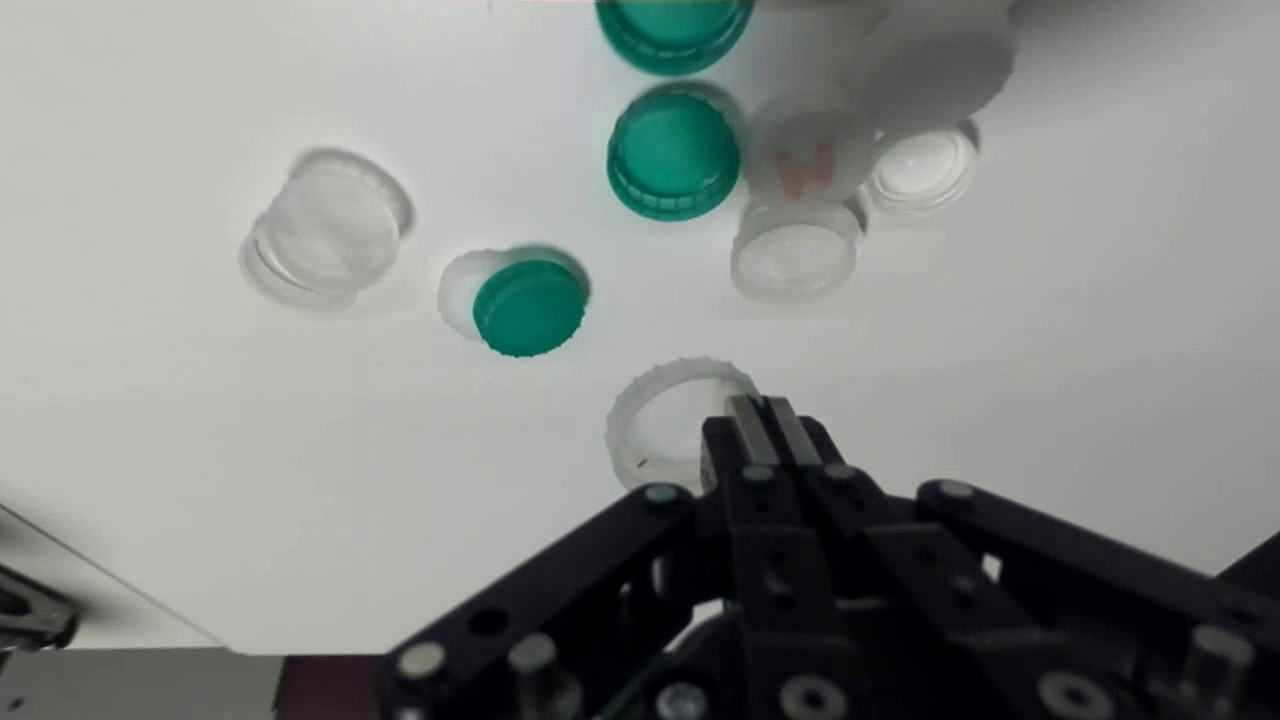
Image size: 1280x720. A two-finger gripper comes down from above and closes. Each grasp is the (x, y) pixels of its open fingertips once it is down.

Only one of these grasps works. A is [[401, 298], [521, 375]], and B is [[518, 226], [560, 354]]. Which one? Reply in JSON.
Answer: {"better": "B", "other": "slips"}

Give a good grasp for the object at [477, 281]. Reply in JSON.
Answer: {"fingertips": [[497, 213], [540, 364]]}

